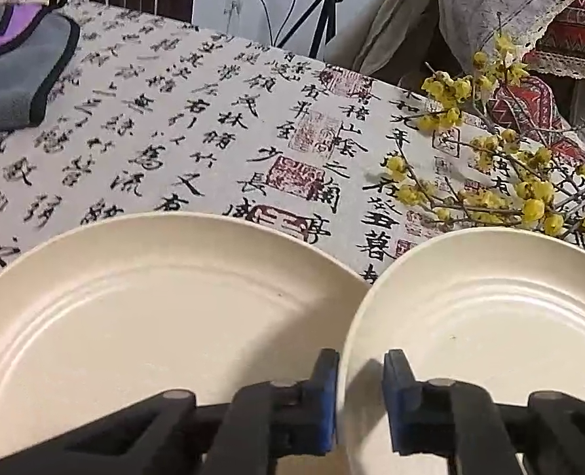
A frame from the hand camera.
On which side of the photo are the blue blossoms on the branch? The blossoms are on the right, but they are yellow, not blue.
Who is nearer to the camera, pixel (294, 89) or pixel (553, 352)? Pixel (553, 352).
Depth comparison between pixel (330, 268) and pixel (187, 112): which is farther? Pixel (187, 112).
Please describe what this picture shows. Two cream-coloured round dishes and dark gripper parts appear in front of a pale cloth printed with black East Asian characters and red seal-like marks, with a branch of yellow blossoms on the right.
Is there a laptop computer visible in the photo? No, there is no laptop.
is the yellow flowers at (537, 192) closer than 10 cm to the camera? No.
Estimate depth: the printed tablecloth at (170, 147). 30.1 cm.
